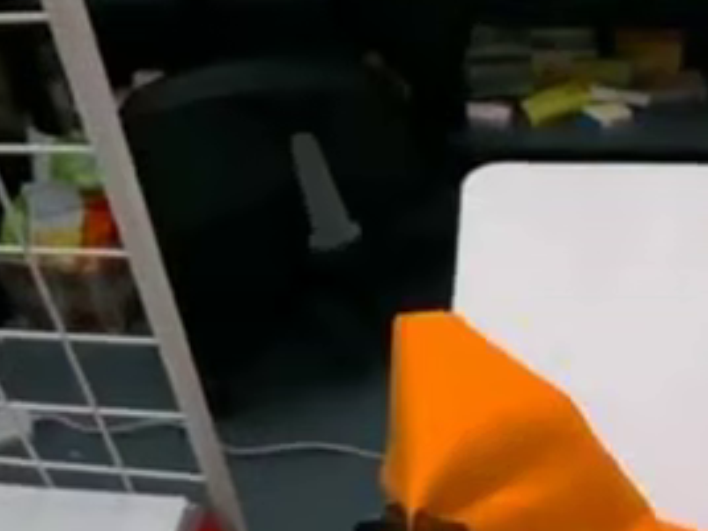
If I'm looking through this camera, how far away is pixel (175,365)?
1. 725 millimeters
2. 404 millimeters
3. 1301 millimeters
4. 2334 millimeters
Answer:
2. 404 millimeters
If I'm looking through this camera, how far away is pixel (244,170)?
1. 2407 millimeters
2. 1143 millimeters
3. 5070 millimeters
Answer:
2. 1143 millimeters
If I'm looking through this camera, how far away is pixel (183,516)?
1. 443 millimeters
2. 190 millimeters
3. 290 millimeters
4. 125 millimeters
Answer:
1. 443 millimeters
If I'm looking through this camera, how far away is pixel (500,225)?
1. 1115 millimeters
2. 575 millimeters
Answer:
2. 575 millimeters
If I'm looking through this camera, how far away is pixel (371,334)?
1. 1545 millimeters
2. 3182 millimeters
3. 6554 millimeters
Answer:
1. 1545 millimeters
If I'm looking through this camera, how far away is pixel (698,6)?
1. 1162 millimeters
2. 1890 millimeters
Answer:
2. 1890 millimeters
